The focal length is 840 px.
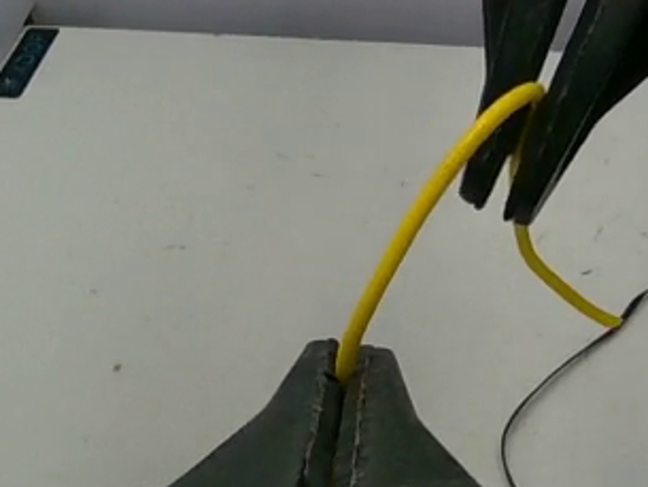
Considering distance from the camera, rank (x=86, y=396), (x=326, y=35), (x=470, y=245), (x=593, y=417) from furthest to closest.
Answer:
1. (x=326, y=35)
2. (x=470, y=245)
3. (x=86, y=396)
4. (x=593, y=417)

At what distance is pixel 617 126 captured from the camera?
720 millimetres

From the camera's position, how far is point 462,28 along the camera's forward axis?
84.8cm

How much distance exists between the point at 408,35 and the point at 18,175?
0.402 m

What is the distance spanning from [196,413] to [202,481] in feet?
1.598

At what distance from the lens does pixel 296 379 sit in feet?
0.413

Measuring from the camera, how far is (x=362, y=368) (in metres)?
0.129

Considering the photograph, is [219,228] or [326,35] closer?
[219,228]

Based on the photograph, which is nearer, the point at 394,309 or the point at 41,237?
the point at 394,309

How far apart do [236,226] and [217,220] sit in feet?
0.056

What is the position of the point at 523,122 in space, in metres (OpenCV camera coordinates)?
(0.033, -0.020, 0.137)

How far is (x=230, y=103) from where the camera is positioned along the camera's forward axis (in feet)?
2.530

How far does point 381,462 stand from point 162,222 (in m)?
0.604

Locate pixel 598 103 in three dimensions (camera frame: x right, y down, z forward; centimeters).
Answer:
(4.5, -2.3, 13.4)

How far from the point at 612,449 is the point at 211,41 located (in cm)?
54.2

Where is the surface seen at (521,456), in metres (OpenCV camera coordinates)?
(0.127, 0.136, 0.523)

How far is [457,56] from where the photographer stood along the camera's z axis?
79.7 centimetres

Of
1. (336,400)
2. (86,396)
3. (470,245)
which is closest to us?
(336,400)

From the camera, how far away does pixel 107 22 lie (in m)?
0.902

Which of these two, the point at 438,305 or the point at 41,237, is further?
the point at 41,237

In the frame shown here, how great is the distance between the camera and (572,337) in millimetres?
580

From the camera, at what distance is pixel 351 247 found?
64.7cm

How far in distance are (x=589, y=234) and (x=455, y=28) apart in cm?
30.5
